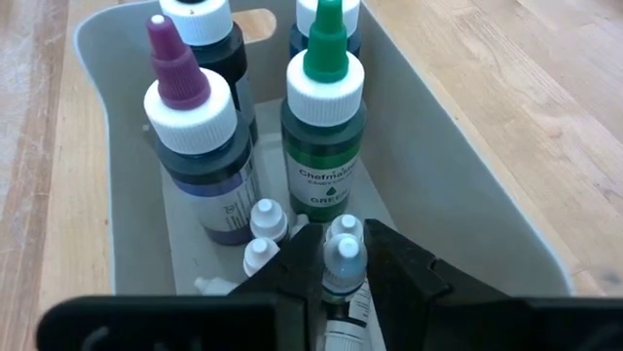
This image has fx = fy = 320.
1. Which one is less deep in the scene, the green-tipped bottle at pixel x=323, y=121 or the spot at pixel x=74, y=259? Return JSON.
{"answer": "green-tipped bottle at pixel x=323, y=121"}
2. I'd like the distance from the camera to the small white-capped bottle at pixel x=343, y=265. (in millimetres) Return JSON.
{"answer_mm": 90}
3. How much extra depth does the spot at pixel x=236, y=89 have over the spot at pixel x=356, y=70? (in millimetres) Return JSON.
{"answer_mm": 47}
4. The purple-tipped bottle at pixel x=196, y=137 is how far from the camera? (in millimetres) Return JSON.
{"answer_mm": 101}
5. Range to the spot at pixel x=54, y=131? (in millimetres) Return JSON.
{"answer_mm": 212}
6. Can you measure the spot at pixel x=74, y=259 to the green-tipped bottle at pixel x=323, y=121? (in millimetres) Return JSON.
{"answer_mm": 156}
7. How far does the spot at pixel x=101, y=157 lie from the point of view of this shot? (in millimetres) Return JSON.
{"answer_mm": 202}
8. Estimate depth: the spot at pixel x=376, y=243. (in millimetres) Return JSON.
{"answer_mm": 89}
